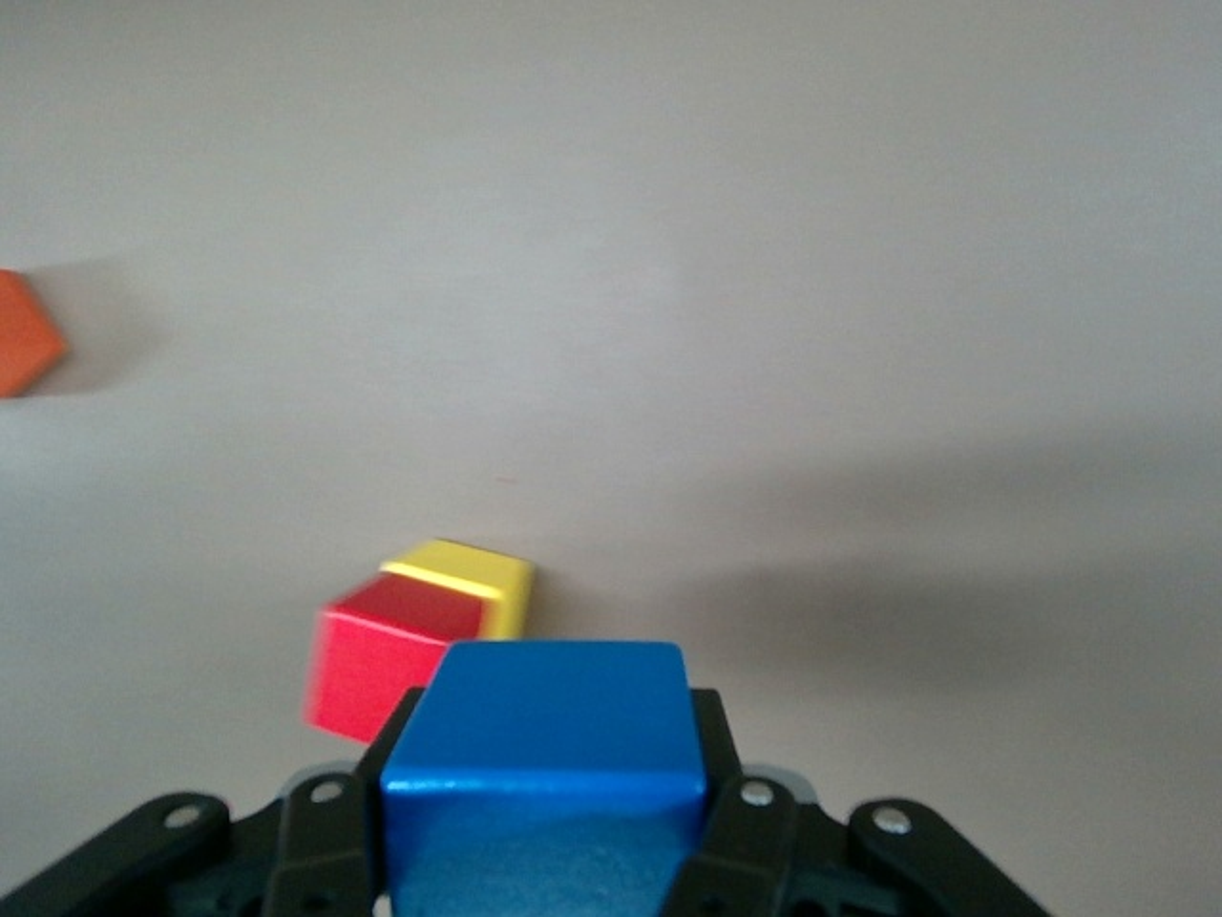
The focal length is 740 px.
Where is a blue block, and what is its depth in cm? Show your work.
Location: (545, 768)
Opposite edges: (382, 779), (705, 779)
Apparent size = 705 - 382 = 323 px
Physical size ≈ 5.0 cm
Distance from the camera = focal length * physical size / apparent size = 740 * 5.0 / 323 = 11.5 cm
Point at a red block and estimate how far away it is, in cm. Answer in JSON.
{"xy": [384, 640], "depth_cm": 25.8}
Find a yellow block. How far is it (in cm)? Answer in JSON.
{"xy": [499, 577], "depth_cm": 32.4}
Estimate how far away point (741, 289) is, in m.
0.325
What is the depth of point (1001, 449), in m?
0.314
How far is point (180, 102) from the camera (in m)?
0.359
